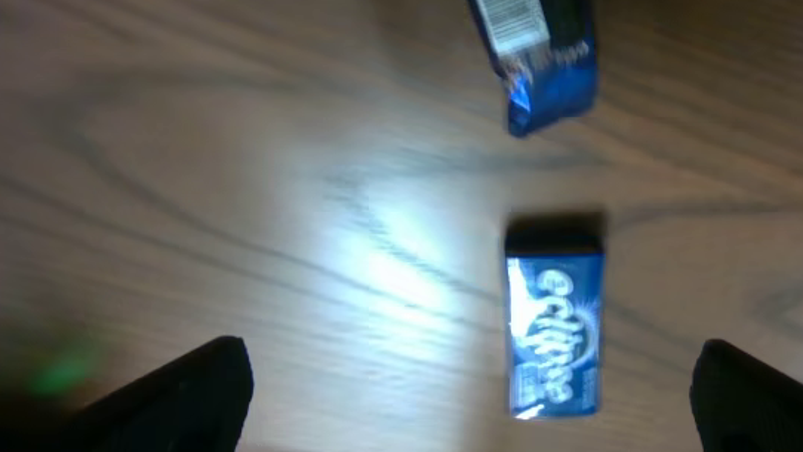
Operator: Give your best guess for how wide the bar packet located at (554,258) is. Roughly is fine.
Robot: 4cm
Operator: how long is the thing, the bar packet located at (554,258)
Roughly is fine.
Robot: 8cm
Operator: How far off is the bar packet located at (554,258) from whoever took this picture? Roughly is fine.
Robot: 18cm
